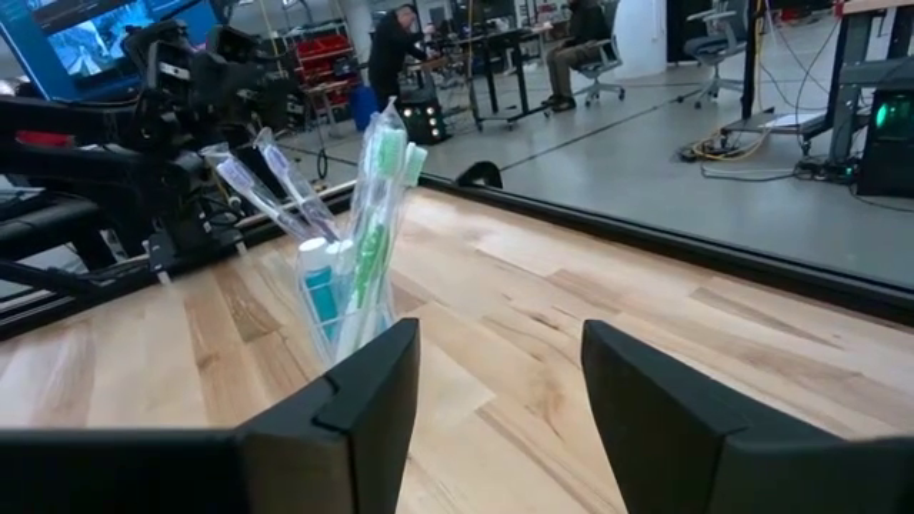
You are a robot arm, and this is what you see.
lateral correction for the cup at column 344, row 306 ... left
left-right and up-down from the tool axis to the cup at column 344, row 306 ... left 9.4 centimeters, then down 9.9 centimeters
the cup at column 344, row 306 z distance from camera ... 34.3 centimeters
